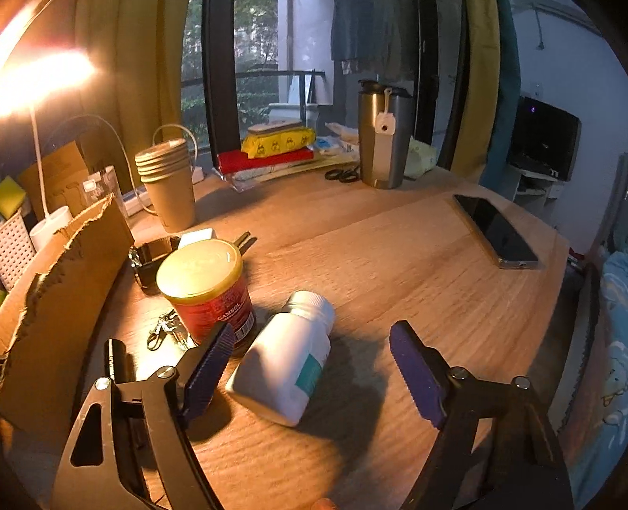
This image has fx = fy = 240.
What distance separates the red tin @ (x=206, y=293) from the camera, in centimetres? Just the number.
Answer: 12.1
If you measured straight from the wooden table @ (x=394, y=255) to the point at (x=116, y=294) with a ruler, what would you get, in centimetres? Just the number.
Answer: 29.4
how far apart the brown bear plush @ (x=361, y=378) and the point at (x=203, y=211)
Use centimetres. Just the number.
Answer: Not visible
